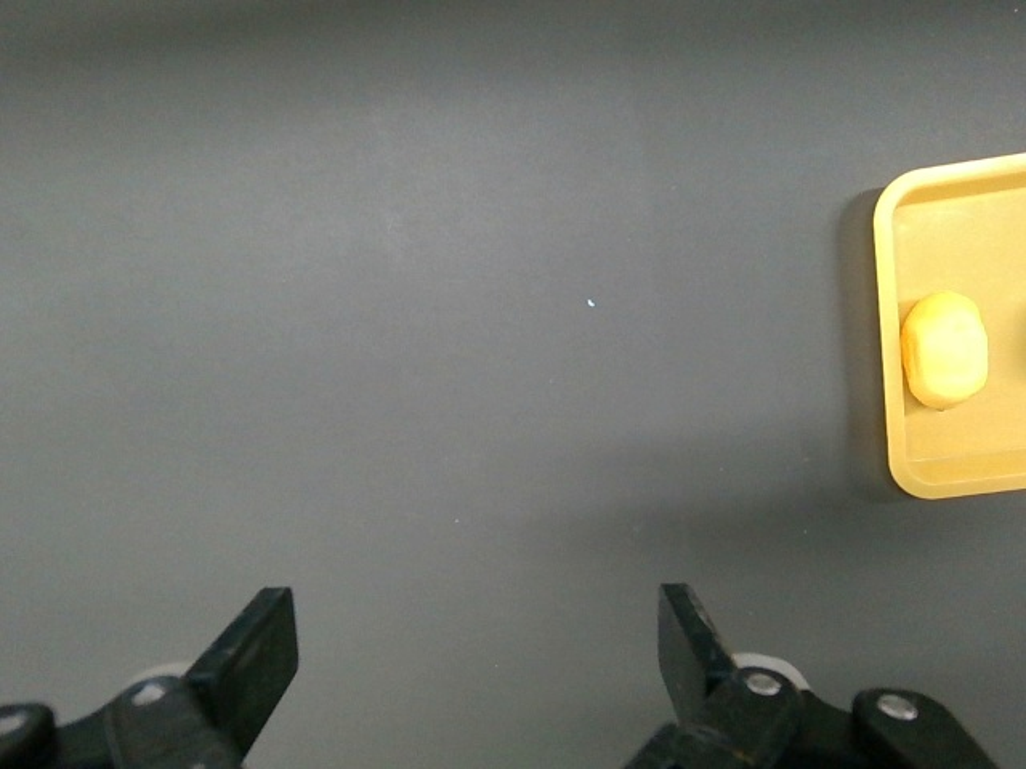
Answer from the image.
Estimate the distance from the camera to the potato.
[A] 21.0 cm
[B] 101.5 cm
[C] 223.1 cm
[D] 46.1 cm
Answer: [D]
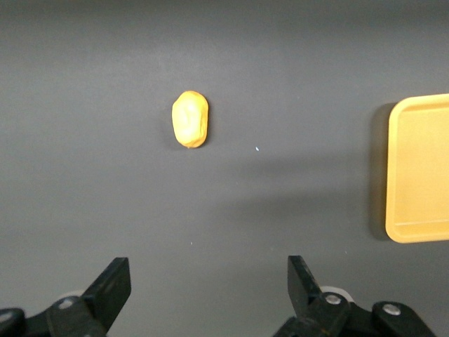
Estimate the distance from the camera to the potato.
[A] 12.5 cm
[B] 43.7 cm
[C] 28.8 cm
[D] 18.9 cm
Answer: [B]
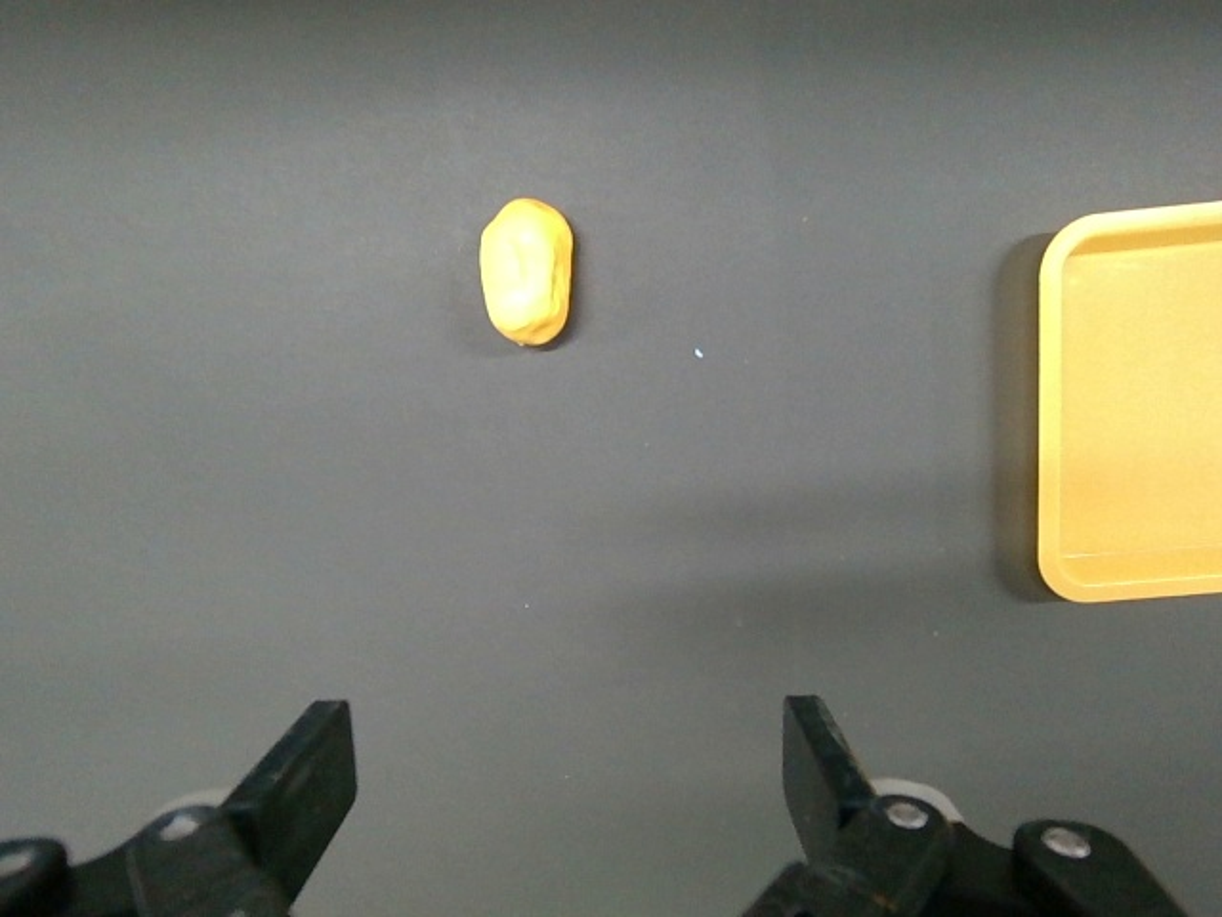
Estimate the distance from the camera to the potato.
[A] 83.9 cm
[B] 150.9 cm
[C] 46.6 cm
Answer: [C]
